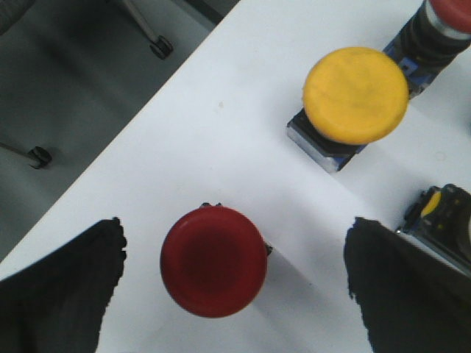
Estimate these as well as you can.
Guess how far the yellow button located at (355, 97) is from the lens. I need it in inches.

I'd say 5.4 in.

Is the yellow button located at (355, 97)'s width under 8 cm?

Yes.

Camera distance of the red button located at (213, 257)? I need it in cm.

Maybe 12.0 cm.

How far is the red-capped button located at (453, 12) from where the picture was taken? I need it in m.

Roughly 0.141 m.

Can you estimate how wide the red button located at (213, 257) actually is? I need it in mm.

That'd be about 36 mm.

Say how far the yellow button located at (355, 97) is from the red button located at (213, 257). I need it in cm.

approx 7.9 cm

